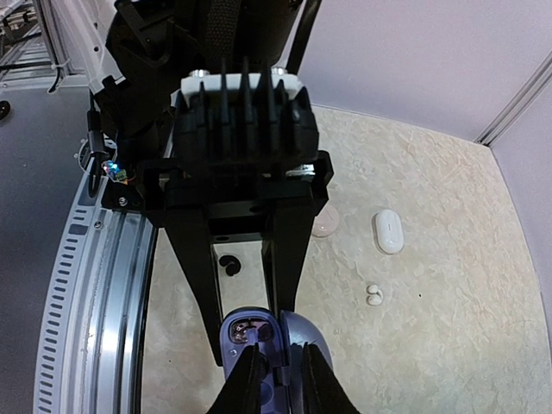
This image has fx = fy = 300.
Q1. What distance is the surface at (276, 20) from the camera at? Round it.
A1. 13 cm

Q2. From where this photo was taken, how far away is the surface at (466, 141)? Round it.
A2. 58 cm

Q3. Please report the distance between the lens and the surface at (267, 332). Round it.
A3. 12 cm

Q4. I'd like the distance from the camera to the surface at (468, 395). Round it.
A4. 30 cm

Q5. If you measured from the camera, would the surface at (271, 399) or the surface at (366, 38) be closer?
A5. The surface at (271, 399)

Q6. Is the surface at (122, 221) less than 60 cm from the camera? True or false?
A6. True

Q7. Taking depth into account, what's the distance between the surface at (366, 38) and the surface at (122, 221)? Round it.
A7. 49 cm

